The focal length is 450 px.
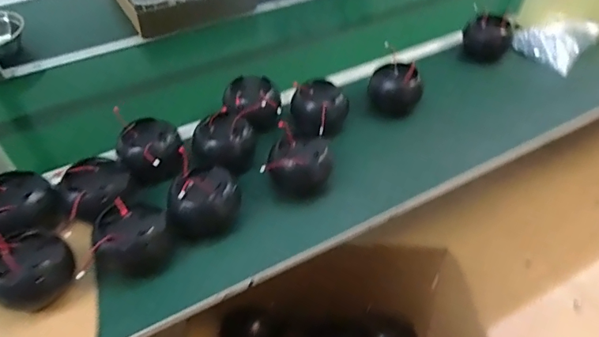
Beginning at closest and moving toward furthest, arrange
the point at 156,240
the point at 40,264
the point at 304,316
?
the point at 40,264
the point at 156,240
the point at 304,316

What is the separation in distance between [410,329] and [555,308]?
0.61 m

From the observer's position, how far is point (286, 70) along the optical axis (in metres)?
1.53

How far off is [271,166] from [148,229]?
244mm

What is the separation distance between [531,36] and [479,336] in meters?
0.81

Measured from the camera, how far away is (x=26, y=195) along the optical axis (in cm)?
77.3

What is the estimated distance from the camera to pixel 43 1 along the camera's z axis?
1.27 meters

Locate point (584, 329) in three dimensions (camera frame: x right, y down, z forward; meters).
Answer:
(0.933, 0.527, 1.464)

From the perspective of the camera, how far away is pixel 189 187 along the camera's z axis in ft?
2.68

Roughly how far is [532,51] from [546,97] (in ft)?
0.43

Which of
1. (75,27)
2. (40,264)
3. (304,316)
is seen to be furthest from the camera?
(75,27)

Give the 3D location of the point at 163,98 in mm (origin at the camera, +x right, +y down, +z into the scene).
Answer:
(-404, -207, 1324)

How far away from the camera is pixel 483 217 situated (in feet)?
5.23

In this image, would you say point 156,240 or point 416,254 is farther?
point 416,254

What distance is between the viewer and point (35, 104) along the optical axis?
114.1cm

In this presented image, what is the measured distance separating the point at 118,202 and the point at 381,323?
81.5 cm

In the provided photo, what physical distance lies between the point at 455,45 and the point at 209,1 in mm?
715

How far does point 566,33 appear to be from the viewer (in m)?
1.19

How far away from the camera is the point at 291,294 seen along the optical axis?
1.21 meters

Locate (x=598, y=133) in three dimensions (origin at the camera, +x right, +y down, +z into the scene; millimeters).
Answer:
(1252, -147, 1871)

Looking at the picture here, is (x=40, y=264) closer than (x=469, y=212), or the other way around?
(x=40, y=264)

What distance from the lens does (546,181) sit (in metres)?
1.70

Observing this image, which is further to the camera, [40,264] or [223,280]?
[223,280]
